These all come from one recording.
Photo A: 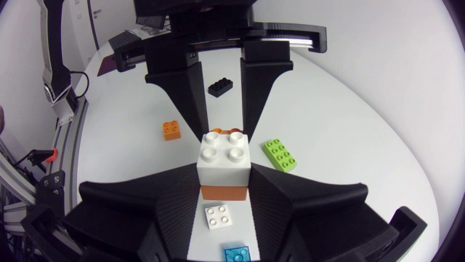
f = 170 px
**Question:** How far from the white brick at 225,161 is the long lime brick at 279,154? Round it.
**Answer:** 20 cm

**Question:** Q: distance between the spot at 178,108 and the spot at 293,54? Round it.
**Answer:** 73 cm

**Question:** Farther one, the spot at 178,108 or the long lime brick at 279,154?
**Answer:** the long lime brick at 279,154

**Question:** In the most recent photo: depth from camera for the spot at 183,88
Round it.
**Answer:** 10 cm

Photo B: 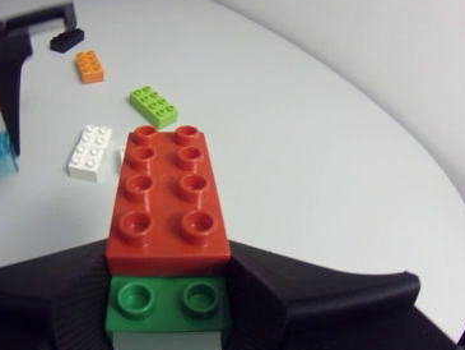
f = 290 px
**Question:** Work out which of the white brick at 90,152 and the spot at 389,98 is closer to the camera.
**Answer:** the white brick at 90,152

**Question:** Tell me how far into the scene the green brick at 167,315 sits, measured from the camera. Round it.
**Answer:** 6 cm

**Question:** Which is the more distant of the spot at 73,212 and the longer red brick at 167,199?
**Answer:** the spot at 73,212

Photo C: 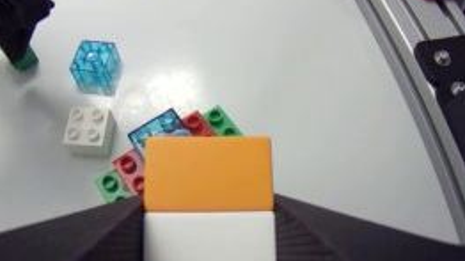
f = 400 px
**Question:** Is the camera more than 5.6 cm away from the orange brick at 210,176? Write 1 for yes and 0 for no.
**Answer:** 1

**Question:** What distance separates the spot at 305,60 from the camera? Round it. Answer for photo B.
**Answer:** 63 cm

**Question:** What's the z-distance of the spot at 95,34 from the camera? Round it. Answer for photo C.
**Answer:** 35 cm

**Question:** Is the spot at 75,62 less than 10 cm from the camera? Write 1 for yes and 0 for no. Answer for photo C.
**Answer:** 0

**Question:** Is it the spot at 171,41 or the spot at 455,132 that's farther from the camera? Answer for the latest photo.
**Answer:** the spot at 171,41

